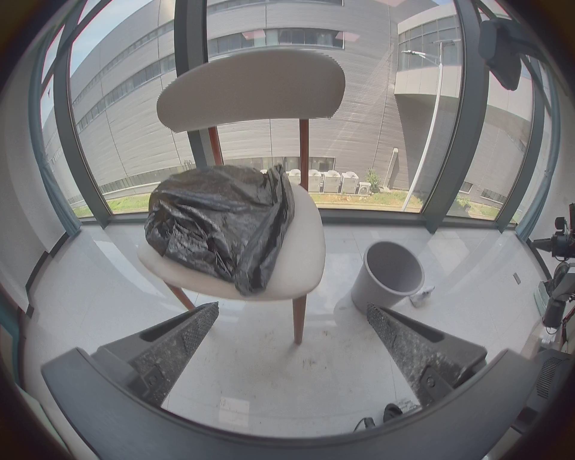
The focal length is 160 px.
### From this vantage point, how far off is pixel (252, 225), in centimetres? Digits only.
27.5

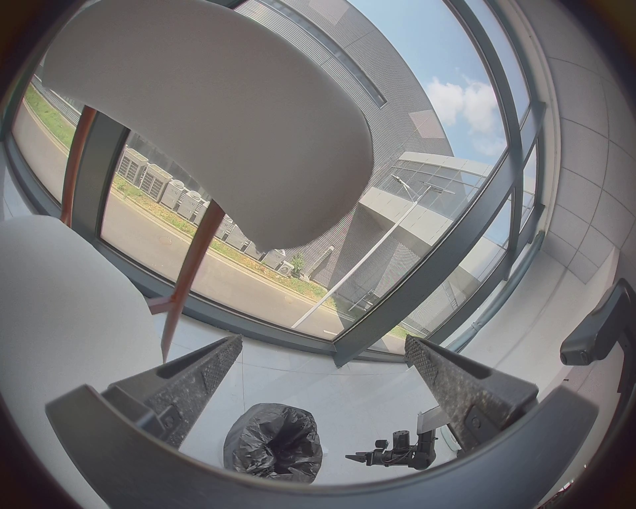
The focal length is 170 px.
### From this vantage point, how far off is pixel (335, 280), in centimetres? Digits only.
85.2

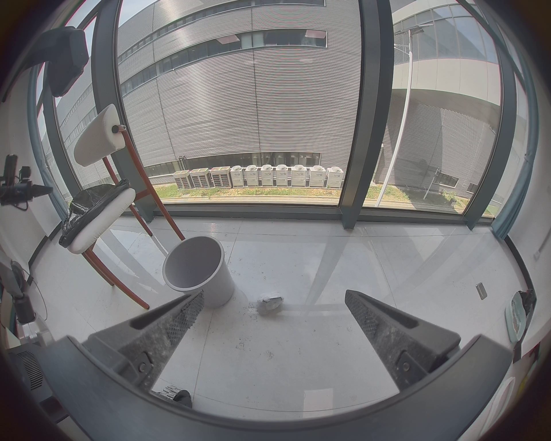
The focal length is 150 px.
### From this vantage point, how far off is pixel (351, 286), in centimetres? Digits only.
60.8

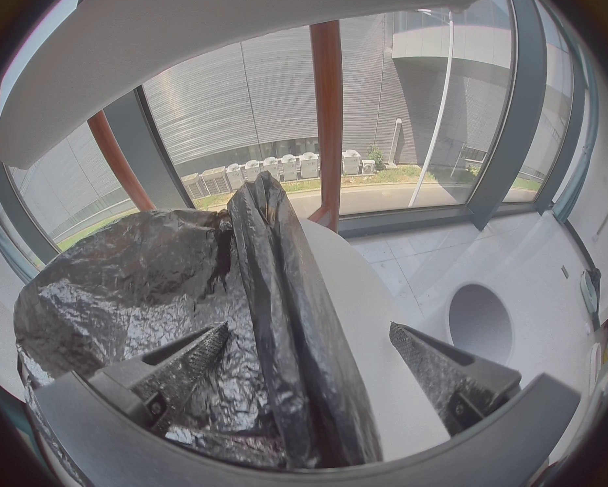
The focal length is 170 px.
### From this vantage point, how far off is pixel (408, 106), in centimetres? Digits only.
41.7

